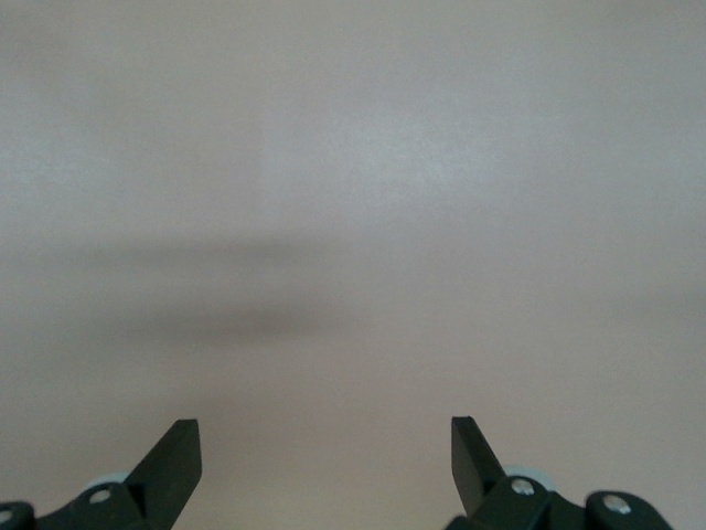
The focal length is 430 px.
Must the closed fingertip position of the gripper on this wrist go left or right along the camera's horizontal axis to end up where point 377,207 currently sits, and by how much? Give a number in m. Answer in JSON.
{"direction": "right", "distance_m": 0.039}

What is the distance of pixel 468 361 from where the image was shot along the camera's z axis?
22.97 inches

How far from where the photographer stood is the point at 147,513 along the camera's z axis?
0.114 meters

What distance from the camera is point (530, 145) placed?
542 mm

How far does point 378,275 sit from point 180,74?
1.130ft

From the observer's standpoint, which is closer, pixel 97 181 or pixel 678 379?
pixel 97 181

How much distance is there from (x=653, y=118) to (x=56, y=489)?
0.933m

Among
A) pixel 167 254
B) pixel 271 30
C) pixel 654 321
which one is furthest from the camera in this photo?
pixel 654 321

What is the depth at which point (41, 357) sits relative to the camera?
551 millimetres

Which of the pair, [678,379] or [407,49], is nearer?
[407,49]

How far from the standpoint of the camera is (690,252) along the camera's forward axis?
57.5 cm

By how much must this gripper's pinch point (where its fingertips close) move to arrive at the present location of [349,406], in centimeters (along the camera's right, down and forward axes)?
(0.2, 13.2, 42.0)

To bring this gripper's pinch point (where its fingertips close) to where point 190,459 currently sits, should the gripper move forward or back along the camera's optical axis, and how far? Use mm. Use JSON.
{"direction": "back", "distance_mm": 22}

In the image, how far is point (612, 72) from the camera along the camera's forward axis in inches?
20.94

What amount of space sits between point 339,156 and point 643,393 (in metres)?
0.543

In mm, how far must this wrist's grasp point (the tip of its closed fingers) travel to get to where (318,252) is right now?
396

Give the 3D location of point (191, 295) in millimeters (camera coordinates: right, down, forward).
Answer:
(-212, 37, 550)

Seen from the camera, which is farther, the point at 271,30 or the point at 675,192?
the point at 675,192

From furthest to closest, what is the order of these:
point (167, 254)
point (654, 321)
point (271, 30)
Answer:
point (654, 321), point (167, 254), point (271, 30)

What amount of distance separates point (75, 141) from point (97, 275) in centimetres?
16.5

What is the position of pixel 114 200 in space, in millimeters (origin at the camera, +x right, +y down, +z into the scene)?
(-300, -82, 526)

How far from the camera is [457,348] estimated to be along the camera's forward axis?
1.901 ft

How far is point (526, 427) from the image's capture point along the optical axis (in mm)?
603

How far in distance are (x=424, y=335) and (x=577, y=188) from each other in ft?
0.911

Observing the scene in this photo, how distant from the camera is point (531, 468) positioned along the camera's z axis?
61.3cm

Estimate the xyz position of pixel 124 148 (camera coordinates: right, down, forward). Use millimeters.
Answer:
(-283, -144, 518)

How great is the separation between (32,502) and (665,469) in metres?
0.900
